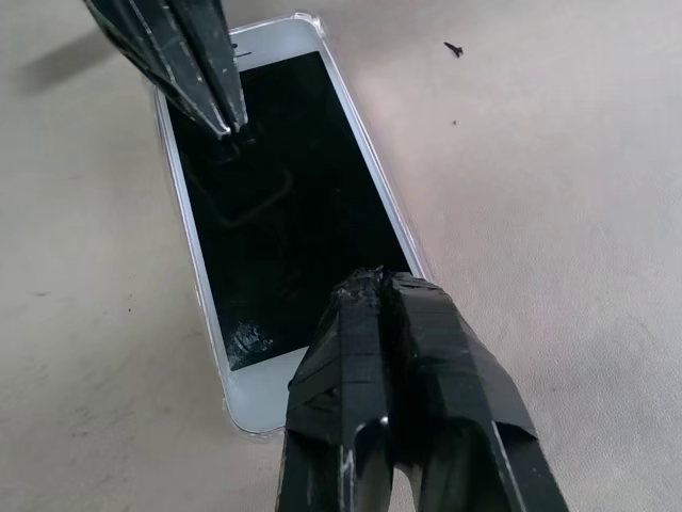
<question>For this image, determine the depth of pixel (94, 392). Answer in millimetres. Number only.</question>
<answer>117</answer>
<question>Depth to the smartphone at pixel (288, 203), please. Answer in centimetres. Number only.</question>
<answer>12.3</answer>
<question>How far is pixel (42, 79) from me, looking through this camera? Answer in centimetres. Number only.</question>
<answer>15.0</answer>
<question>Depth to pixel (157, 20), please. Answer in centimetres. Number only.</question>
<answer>11.2</answer>
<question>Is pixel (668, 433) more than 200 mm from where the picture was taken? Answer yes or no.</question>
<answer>No</answer>
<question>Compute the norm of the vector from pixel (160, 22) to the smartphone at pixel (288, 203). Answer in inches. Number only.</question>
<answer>2.3</answer>
